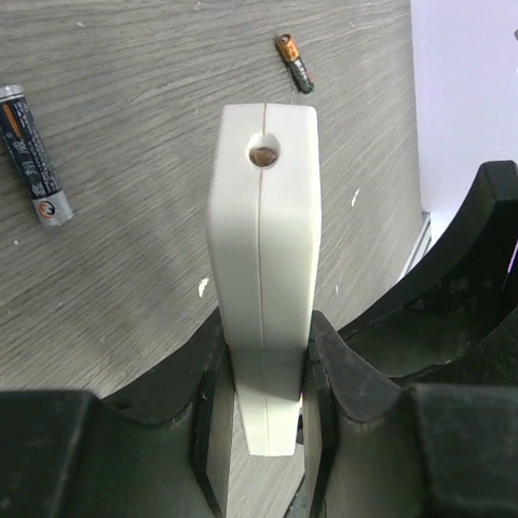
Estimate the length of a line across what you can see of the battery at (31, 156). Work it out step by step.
Physical size ≈ 4.1 cm
Opposite edges: (0, 87), (62, 223)
Size in the image = √((62 - 0)² + (223 - 87)²) = 149 px
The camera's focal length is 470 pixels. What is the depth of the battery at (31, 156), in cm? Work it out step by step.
Distance from the camera = focal length × physical size / size in the image = 470 × 4.1 / 149 = 12.9 cm
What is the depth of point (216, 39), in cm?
22.7
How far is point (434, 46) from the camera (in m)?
0.606
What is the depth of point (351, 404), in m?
0.073
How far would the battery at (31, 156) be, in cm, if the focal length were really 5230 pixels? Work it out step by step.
Distance from the camera = focal length × physical size / size in the image = 5230 × 4.1 / 149 = 143.9 cm
